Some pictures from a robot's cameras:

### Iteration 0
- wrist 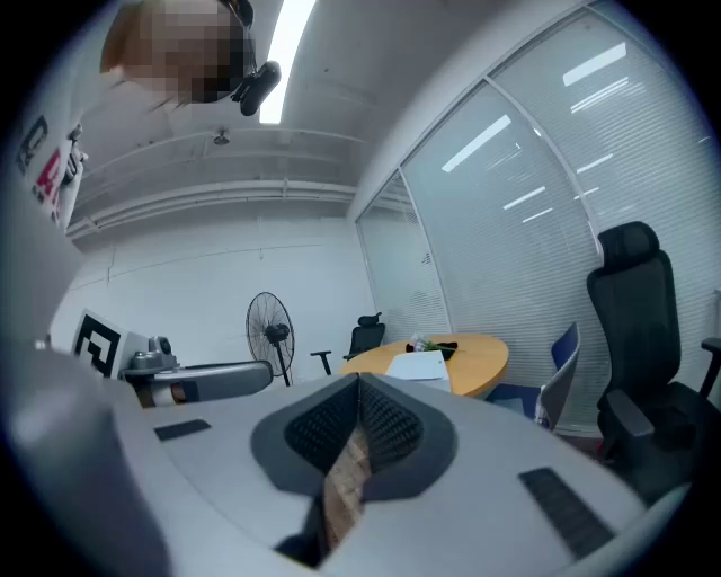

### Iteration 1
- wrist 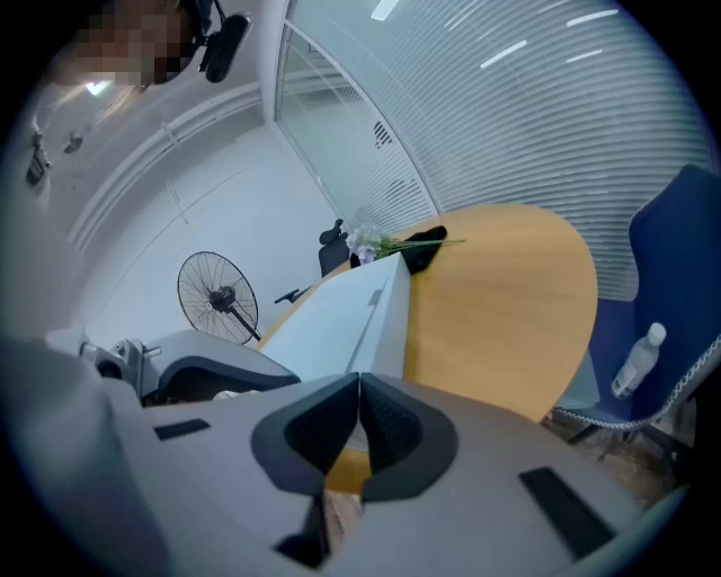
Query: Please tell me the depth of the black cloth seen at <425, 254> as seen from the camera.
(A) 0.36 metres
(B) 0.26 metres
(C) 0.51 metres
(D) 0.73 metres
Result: (A) 0.36 metres
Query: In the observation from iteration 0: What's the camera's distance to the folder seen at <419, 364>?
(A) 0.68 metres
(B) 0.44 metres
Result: (A) 0.68 metres
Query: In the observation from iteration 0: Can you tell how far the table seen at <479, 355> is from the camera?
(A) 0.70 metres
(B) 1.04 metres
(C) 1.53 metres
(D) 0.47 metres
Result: (A) 0.70 metres
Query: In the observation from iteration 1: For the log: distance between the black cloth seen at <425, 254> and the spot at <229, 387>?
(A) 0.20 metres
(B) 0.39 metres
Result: (B) 0.39 metres
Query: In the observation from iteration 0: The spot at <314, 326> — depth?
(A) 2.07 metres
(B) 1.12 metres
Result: (A) 2.07 metres
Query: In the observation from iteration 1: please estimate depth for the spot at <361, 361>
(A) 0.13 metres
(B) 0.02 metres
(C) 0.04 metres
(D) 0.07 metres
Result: (A) 0.13 metres
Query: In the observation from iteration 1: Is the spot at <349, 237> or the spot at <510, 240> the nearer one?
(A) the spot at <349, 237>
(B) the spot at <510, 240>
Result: (B) the spot at <510, 240>
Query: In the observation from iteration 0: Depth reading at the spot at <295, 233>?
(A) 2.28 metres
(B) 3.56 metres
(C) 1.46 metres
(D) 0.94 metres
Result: (A) 2.28 metres
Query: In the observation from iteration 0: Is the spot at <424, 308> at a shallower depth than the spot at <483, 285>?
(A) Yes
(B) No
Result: (B) No
